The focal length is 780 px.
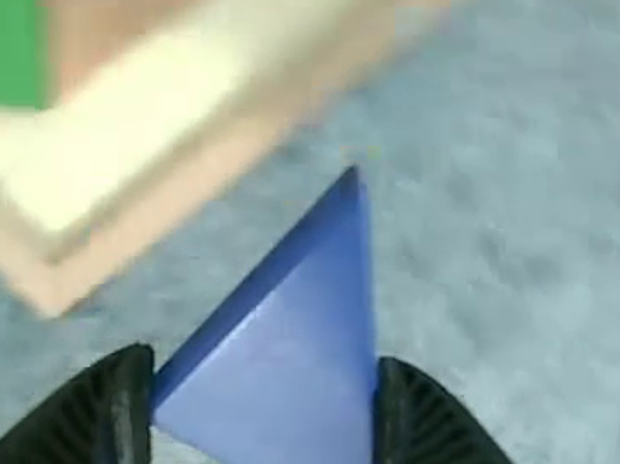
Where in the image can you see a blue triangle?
(279, 367)

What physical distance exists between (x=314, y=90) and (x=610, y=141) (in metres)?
0.069

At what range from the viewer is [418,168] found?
178 millimetres

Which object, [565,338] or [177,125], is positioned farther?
[565,338]

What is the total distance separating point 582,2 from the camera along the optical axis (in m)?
0.169

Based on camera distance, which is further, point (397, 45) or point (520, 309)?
point (520, 309)

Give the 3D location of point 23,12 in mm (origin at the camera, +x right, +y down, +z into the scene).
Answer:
(-56, -43, 149)

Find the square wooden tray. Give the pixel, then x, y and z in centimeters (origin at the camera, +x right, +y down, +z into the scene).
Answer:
(42, 276), at (-6.0, 1.0, 17.2)

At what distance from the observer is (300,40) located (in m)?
0.164

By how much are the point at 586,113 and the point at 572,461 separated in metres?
0.092

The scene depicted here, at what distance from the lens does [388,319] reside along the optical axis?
19.1cm

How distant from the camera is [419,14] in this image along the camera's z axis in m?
0.158

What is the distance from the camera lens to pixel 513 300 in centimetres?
19.2

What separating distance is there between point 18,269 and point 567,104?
12.7cm

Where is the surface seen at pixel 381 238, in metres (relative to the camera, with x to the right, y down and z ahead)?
(0.017, 0.001, 0.183)

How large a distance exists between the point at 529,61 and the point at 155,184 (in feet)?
0.279

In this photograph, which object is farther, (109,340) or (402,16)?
(109,340)

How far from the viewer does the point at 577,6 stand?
16.9cm

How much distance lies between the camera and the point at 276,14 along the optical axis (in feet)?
0.529
